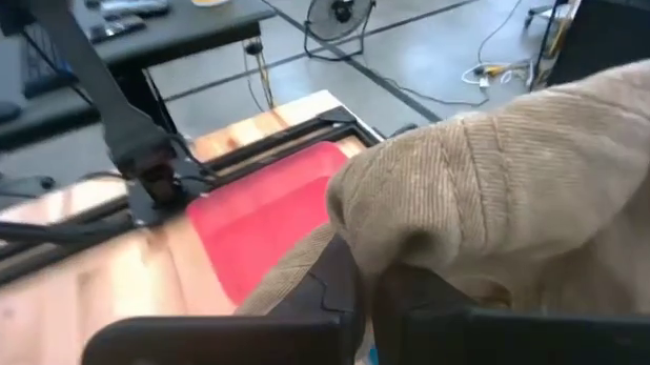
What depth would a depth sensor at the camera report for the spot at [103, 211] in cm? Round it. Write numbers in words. fifty-eight centimetres
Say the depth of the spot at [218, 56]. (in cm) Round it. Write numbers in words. three hundred centimetres
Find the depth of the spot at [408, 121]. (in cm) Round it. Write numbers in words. two hundred fourteen centimetres
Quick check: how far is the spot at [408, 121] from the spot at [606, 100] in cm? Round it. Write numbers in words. two hundred twelve centimetres
